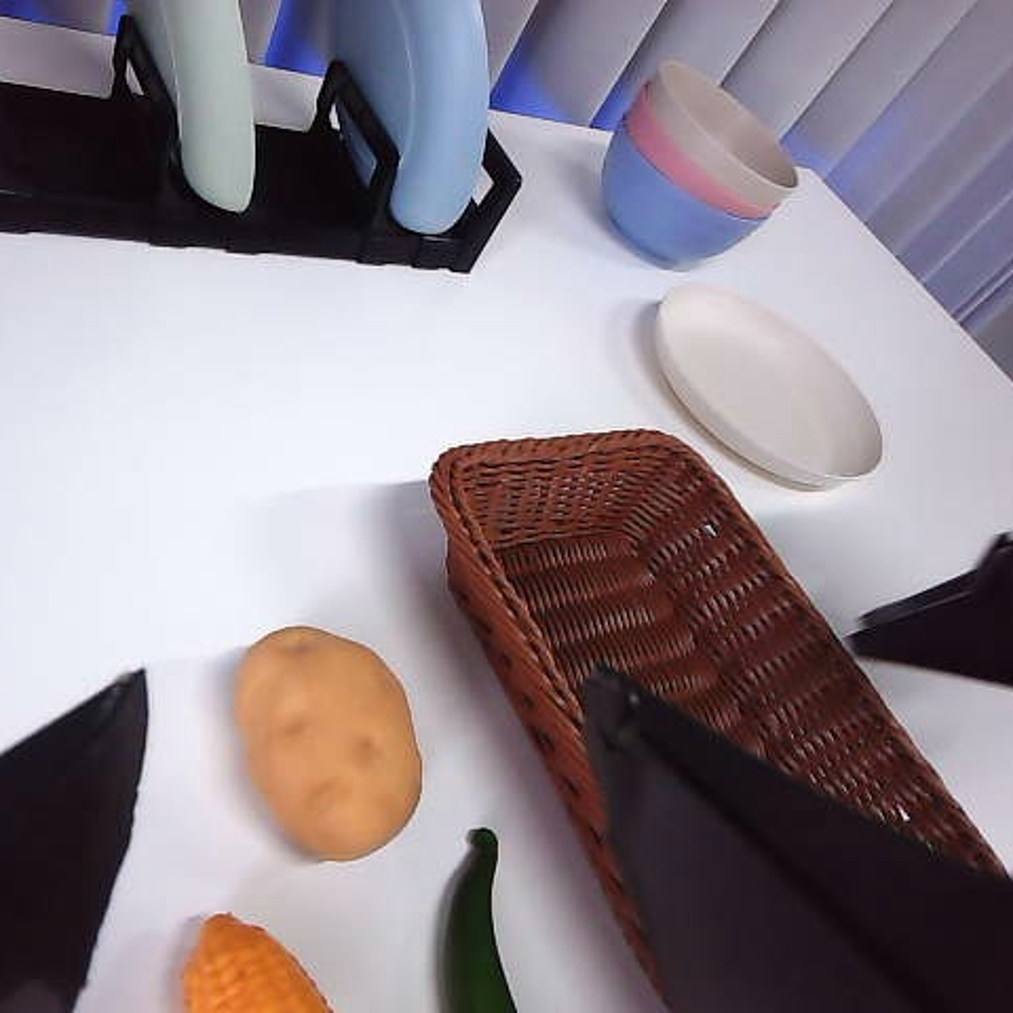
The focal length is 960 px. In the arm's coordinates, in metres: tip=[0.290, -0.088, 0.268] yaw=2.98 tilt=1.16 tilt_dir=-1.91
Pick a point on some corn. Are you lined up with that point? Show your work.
Corn: pixel (241, 971)
Where the gripper would land if it went straight down: below the image
Offset right in the image ≈ 0.038 m
Offset up in the image ≈ 0.030 m
Image right, in the arm's axes = (cos(yaw), sin(yaw)) = (cos(2.98), sin(2.98)) = (-0.987, 0.161)
Image up, in the arm's axes = (-sin(yaw), cos(yaw)) = (-0.161, -0.987)
Move = offset right × image right + offset up × image up = 0.038 × (-0.987, 0.161) + 0.030 × (-0.161, -0.987) = (-0.042, -0.023) m
Target = tip + move = (0.290, -0.088) + (-0.042, -0.023) = (0.248, -0.111) m
Length of the move = √((-0.042)² + (-0.023)²) = 0.048 m
Lined up (within 0.02 m)? 0.048 ≥ 0.02, so no
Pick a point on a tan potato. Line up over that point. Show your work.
Tan potato: pixel (321, 708)
Where the gripper would land if it went straight down: below the image
Offset right in the image ≈ 0.054 m
Offset up in the image ≈ 0.115 m
Image right, in the arm's axes = (cos(yaw), sin(yaw)) = (cos(2.98), sin(2.98)) = (-0.987, 0.161)
Image up, in the arm's axes = (-sin(yaw), cos(yaw)) = (-0.161, -0.987)
Move = offset right × image right + offset up × image up = 0.054 × (-0.987, 0.161) + 0.115 × (-0.161, -0.987) = (-0.072, -0.105) m
Target = tip + move = (0.290, -0.088) + (-0.072, -0.105) = (0.218, -0.193) m
Length of the move = √((-0.072)² + (-0.105)²) = 0.127 m
Lined up before moving (within 0.02 m)? 0.127 ≥ 0.02, so no
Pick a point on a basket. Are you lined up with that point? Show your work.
Basket: pixel (602, 547)
Where the gripper would land if it went straight down: below the image
Offset right in the image ≈ 0.231 m
Offset up in the image ≈ 0.282 m
Image right, in the arm's axes = (cos(yaw), sin(yaw)) = (cos(2.98), sin(2.98)) = (-0.987, 0.161)
Image up, in the arm's axes = (-sin(yaw), cos(yaw)) = (-0.161, -0.987)
Move = offset right × image right + offset up × image up = 0.231 × (-0.987, 0.161) + 0.282 × (-0.161, -0.987) = (-0.273, -0.241) m
Target = tip + move = (0.290, -0.088) + (-0.273, -0.241) = (0.017, -0.329) m
Length of the move = √((-0.273)² + (-0.241)²) = 0.364 m
Lined up (within 0.02 m)? 0.364 ≥ 0.02, so no
